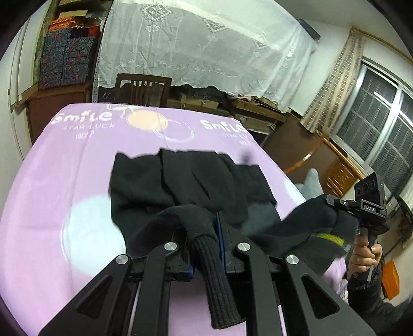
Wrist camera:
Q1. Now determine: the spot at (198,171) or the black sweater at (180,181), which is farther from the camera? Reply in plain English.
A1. Of the spot at (198,171) and the black sweater at (180,181), the more distant from the viewpoint is the spot at (198,171).

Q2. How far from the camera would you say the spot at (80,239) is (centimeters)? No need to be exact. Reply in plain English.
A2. Relative to the camera, the spot at (80,239) sits at a depth of 17 centimeters.

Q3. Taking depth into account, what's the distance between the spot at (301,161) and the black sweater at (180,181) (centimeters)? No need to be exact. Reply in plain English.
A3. The estimated distance from the black sweater at (180,181) to the spot at (301,161) is 84 centimeters.

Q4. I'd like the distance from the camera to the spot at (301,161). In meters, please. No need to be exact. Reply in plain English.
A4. The z-distance from the camera to the spot at (301,161) is 0.85 meters.

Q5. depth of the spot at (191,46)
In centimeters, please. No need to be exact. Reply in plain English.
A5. The spot at (191,46) has a depth from the camera of 82 centimeters.

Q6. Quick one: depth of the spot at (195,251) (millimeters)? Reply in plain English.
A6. Looking through the camera, the spot at (195,251) is about 76 millimeters away.

